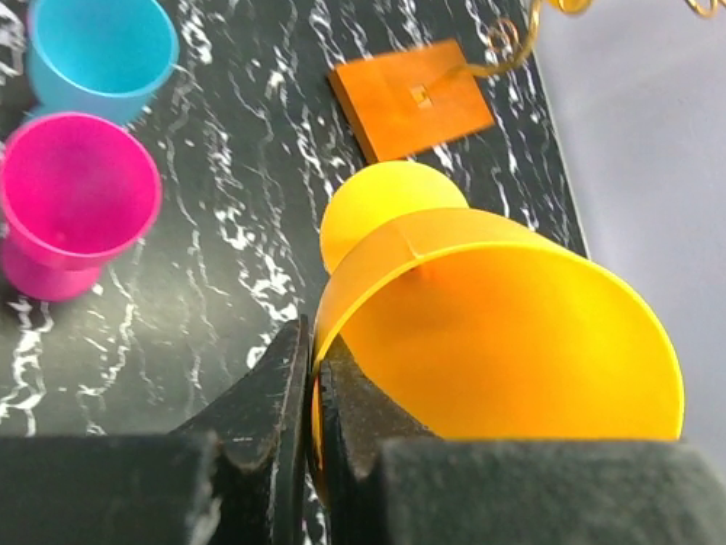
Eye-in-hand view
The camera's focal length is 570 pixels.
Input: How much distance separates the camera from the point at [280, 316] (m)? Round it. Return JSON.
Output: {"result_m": 0.54}
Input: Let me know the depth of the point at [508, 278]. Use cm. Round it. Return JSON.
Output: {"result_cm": 17}
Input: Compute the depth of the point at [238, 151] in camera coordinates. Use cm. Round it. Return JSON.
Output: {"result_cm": 55}
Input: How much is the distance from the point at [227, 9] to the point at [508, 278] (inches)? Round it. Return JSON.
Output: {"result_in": 20}
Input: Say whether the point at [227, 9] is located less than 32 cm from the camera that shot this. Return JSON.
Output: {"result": false}
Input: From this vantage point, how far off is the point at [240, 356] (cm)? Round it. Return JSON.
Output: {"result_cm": 50}
